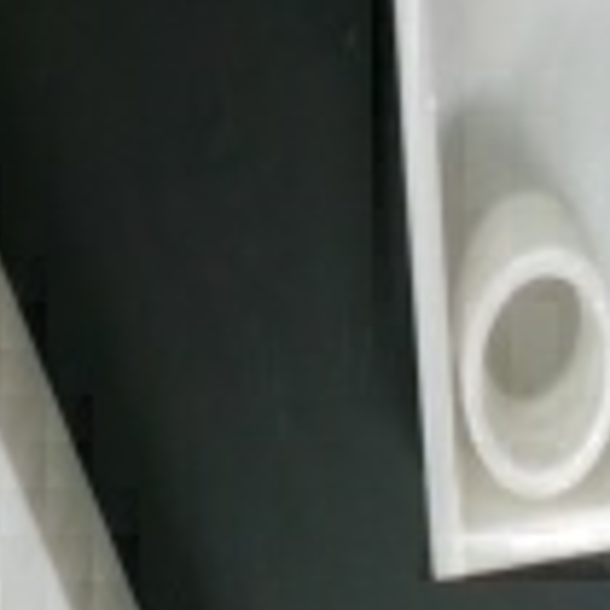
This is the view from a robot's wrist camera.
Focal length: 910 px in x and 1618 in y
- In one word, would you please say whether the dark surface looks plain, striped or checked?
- Plain
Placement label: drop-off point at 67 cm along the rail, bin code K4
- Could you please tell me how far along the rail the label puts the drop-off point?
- 67 cm
- In this picture, how far from the camera is the spot at (x=310, y=31)?
- 21.7 cm
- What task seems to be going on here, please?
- Possibly placing or picking up a pale, hollow, round object
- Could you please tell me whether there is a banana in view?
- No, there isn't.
